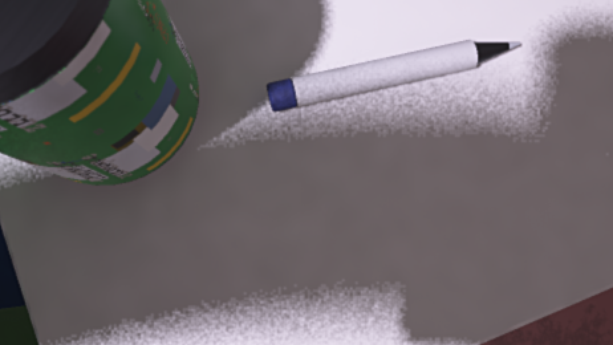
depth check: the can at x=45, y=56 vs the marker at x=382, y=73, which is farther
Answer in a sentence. The marker lies farther out.
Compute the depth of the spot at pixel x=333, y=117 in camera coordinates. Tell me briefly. Roughly 23.2 centimeters.
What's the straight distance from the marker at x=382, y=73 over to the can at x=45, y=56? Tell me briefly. roughly 13.5 centimeters
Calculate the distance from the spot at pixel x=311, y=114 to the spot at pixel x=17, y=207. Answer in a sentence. They're about 12.4 centimeters apart.
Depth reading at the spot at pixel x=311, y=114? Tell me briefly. 23.2 centimeters.
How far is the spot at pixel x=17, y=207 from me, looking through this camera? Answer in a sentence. It's about 22.4 centimeters away.
